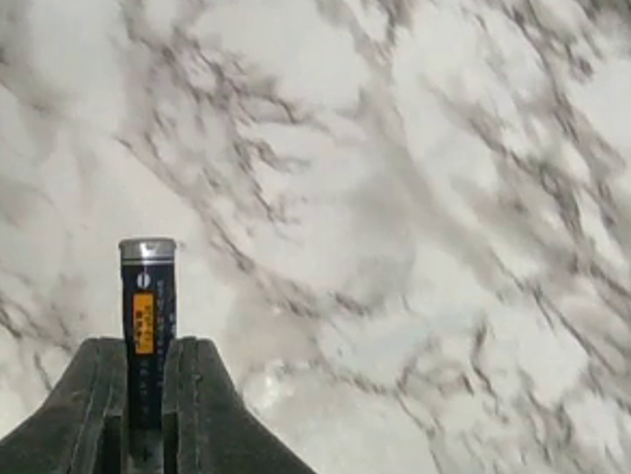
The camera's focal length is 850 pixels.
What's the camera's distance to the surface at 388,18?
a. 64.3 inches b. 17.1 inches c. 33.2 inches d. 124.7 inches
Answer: b
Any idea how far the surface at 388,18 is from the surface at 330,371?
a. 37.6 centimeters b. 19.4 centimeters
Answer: b
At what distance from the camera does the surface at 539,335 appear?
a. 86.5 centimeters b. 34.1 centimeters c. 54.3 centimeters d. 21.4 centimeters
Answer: b
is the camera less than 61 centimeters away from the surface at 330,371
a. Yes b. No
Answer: a
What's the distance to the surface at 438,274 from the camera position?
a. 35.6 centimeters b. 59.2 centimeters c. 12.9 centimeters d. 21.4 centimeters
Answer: a
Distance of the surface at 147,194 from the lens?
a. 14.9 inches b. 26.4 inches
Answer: a
